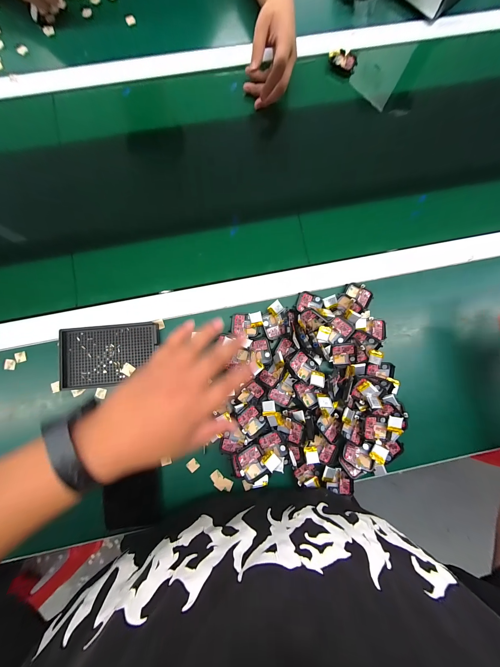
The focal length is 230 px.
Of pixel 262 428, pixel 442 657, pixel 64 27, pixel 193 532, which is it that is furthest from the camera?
pixel 64 27

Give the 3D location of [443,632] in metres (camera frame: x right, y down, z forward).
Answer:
(0.141, 0.219, 0.165)

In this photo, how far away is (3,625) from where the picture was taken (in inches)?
6.78

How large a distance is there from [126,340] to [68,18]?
635 mm

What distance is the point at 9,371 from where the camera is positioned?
1.145 feet

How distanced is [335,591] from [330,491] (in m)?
0.151

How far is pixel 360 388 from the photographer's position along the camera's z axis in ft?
1.075

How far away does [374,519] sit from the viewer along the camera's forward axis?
0.268 meters

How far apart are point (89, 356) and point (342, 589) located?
1.281 feet

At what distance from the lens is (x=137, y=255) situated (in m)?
0.399

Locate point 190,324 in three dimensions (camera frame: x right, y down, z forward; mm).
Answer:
(-72, -11, 270)

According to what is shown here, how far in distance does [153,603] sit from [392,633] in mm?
178

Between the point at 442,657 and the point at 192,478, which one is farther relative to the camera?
the point at 192,478

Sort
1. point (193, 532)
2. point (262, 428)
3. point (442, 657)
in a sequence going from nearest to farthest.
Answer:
point (442, 657)
point (193, 532)
point (262, 428)

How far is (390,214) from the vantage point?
644mm

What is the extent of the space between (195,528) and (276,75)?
64.9 cm

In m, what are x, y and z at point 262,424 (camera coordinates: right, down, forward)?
(0.018, 0.133, 0.332)

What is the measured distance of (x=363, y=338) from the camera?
0.342 metres

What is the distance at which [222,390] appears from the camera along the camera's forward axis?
237 millimetres

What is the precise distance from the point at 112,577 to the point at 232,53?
943 mm

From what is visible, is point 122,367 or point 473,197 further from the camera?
point 473,197

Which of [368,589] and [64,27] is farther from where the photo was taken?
[64,27]

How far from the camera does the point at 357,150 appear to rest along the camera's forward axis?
1.062 m
